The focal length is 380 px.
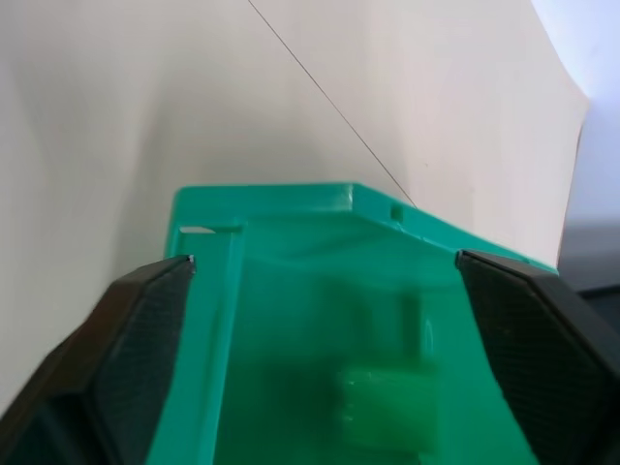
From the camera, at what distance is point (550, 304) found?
6.5cm

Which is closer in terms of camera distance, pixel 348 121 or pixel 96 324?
pixel 96 324

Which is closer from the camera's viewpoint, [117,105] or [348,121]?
[117,105]

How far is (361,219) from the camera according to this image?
114mm

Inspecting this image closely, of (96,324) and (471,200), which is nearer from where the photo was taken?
(96,324)

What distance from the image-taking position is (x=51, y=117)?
147 mm

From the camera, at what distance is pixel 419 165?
0.291 m

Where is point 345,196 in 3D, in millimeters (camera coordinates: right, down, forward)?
(12, -10, 110)

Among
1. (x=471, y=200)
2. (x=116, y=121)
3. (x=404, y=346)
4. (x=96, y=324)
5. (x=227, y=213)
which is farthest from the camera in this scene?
(x=471, y=200)

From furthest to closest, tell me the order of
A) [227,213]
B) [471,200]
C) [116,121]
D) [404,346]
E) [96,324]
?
[471,200] > [404,346] > [116,121] > [227,213] > [96,324]

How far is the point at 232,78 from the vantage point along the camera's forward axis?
0.202 meters

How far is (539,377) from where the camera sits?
0.067 metres

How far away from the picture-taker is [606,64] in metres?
0.496

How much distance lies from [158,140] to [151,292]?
11.8 cm

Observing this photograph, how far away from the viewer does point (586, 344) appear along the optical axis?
58 mm

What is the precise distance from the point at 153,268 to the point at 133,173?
9.4 cm

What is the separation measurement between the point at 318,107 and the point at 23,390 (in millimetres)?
212

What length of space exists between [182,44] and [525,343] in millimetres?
192

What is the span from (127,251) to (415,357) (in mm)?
165

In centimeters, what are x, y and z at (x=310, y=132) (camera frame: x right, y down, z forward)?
(0.4, -6.0, 23.0)

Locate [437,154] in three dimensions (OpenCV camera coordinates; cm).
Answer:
(10.7, -6.2, 30.7)

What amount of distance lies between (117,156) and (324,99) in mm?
133

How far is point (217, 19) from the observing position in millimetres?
203
